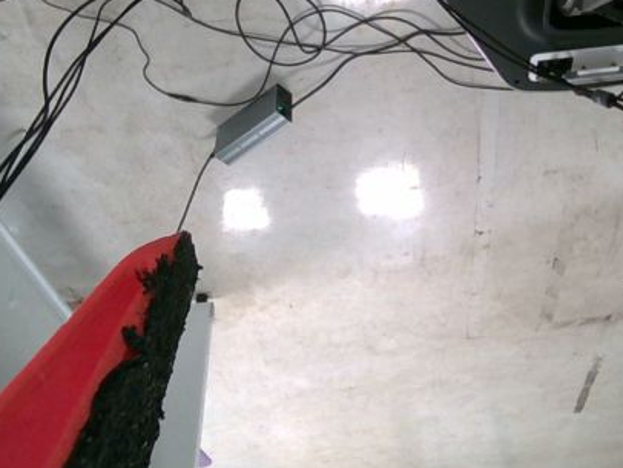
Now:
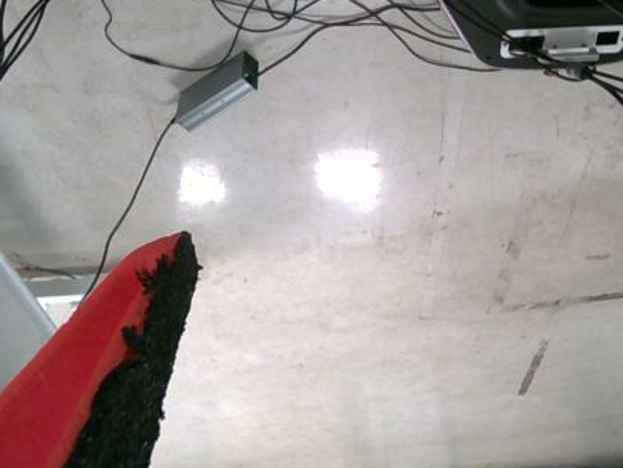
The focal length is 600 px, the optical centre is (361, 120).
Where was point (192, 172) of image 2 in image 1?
[233, 203]
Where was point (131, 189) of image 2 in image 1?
[175, 222]
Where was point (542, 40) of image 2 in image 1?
[570, 62]
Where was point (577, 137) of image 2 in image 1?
[617, 150]
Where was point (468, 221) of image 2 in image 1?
[510, 239]
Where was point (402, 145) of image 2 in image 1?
[439, 166]
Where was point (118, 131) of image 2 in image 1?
[161, 167]
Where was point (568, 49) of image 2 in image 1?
[597, 70]
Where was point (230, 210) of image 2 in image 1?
[273, 238]
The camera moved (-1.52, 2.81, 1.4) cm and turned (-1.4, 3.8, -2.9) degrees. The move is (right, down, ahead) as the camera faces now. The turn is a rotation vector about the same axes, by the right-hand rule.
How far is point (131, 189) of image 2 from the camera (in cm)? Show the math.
Same point in image 1: (175, 222)
Lens distortion: small
Without the rotation = (175, 222) rotated by (1.4, -3.8, 2.9) degrees = (126, 198)
Disparity in y = 198 - 189 = 9 px, too small to triangulate
Depth: about 169.2 cm
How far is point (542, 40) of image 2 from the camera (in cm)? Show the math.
Same point in image 1: (570, 62)
Lens distortion: small
Without the rotation = (570, 62) rotated by (1.4, -3.8, 2.9) degrees = (530, 58)
Disparity in y = 58 - 40 = 18 px
Pixels from centre = 58 - 120 = -62 px
Depth = (focal length * move down - pixels from centre * move ahead) / disparity = (600 * 2.81 - (-62) * 1.4) / 18 = (1686 - (-86.8)) / 18 = 1772.8 / 18 = 98.5 cm
